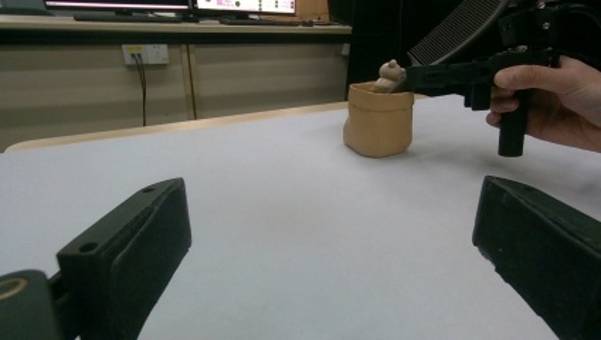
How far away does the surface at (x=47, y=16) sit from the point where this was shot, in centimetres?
135.4 centimetres
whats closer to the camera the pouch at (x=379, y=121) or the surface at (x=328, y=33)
the pouch at (x=379, y=121)
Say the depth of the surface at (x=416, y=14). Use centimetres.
130.0 centimetres
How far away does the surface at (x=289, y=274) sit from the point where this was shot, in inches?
8.1 inches
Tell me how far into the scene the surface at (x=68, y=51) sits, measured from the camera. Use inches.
45.3 inches
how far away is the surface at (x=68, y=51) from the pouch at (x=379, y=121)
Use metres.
1.317 metres
